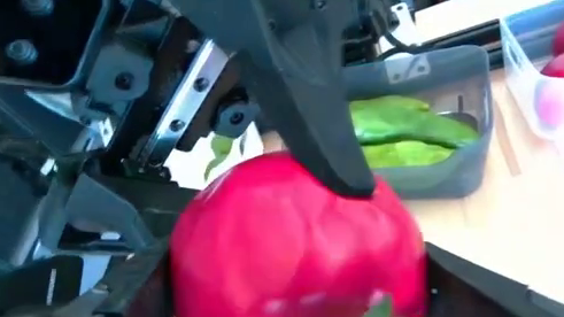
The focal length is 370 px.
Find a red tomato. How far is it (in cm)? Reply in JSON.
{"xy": [291, 253], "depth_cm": 8.4}
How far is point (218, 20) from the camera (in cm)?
9.6
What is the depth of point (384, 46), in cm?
44.0
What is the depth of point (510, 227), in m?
0.325
